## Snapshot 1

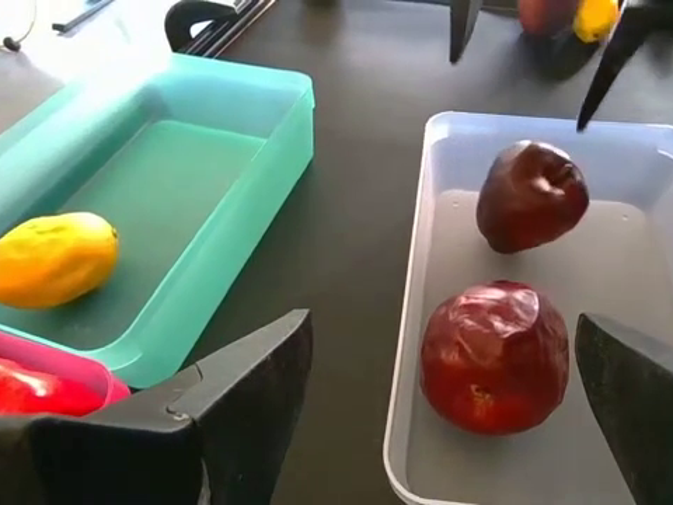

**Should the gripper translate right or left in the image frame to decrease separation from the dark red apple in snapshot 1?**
Right.

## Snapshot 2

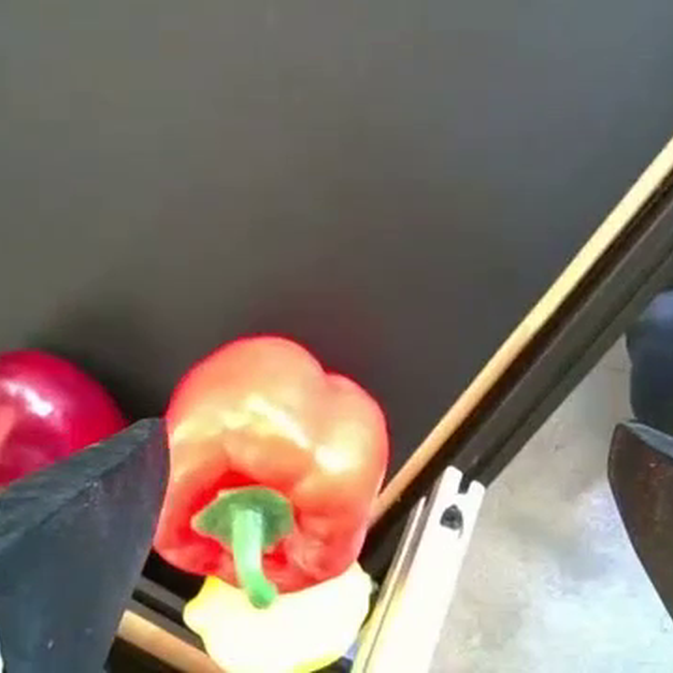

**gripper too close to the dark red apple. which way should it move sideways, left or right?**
Right.

